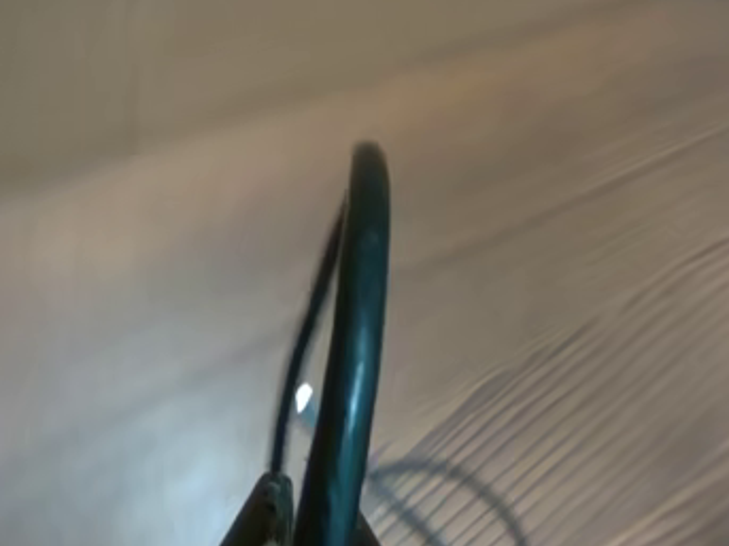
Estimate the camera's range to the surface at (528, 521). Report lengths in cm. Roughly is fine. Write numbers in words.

Forty-three centimetres.

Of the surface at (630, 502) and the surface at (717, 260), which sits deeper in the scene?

The surface at (717, 260).

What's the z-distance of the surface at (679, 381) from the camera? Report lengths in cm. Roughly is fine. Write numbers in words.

Fifty-one centimetres.

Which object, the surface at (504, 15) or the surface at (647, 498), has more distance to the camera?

The surface at (504, 15).

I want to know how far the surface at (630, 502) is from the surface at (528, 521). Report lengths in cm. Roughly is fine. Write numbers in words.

Eight centimetres.

